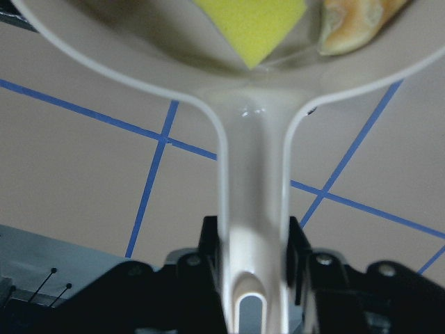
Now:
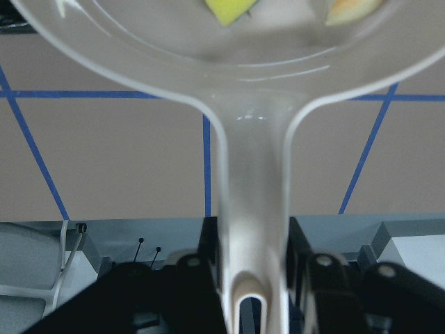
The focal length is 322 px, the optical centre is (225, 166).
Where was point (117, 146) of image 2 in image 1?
[61, 158]
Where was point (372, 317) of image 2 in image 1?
on the gripper
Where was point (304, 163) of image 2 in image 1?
hidden
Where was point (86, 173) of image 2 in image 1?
[19, 174]
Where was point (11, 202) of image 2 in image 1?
out of view
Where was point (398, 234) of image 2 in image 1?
out of view
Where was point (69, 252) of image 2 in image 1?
out of view
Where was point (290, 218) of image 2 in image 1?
on the gripper
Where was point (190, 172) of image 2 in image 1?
[124, 207]
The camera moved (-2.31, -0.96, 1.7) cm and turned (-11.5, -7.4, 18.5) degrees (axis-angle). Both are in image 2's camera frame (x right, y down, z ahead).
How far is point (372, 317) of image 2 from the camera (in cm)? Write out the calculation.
Same point in image 1: it moves with the camera, so can't triangulate
Estimated depth: about 9.9 cm
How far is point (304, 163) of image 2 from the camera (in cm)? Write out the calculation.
Same point in image 1: hidden, so can't triangulate
Estimated depth: about 46.8 cm
